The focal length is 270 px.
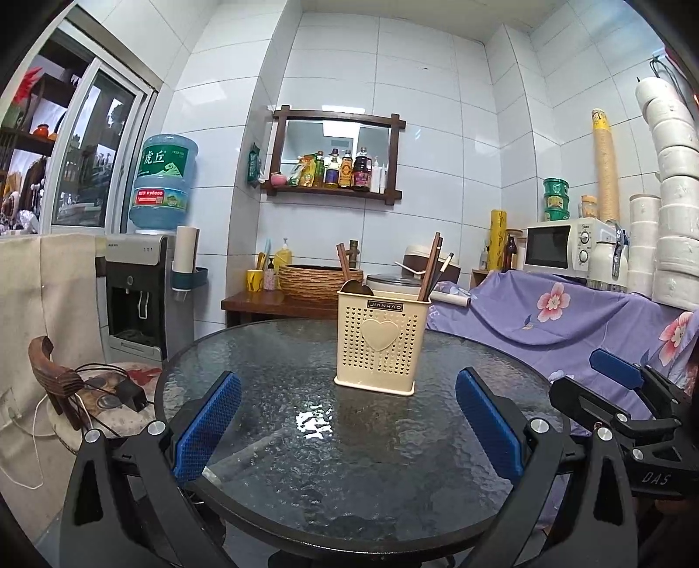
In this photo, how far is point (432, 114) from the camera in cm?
138.0

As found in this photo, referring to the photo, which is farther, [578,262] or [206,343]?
[578,262]

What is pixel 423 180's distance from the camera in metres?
1.447

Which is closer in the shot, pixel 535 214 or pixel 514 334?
pixel 514 334

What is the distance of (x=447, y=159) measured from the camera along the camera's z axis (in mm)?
1431

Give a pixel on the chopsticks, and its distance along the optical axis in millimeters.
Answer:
(429,272), 444 millimeters

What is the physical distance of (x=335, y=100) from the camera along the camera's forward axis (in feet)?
4.406

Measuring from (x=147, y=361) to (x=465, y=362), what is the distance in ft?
3.554

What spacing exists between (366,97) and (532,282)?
1417 millimetres

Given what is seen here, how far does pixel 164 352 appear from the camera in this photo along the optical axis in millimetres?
832

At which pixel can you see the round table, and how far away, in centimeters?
[271, 420], 31.3 centimeters

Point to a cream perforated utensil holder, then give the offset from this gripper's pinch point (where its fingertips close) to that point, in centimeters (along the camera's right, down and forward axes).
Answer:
(379, 345), offset (4.7, 4.5, 27.5)

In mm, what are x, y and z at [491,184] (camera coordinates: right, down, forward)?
(925, -714, 1464)

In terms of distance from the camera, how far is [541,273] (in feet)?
3.216

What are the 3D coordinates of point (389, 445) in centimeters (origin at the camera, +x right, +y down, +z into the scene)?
(4.8, 18.1, 28.2)

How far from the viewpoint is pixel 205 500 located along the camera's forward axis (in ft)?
0.528

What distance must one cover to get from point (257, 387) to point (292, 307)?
25.81 inches

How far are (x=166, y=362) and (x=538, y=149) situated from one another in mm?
2111

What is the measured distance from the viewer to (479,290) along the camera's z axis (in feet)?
4.143

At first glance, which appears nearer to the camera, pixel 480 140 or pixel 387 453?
pixel 387 453
